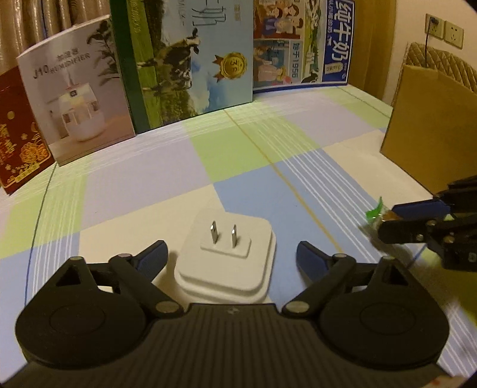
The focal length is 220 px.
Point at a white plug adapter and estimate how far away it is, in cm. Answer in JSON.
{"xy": [227, 256], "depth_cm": 13.3}
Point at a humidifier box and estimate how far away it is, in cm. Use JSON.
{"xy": [74, 98], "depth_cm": 21.5}
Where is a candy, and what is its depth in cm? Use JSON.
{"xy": [375, 213], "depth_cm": 15.2}
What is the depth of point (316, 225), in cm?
18.1
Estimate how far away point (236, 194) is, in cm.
21.1
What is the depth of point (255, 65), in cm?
35.3
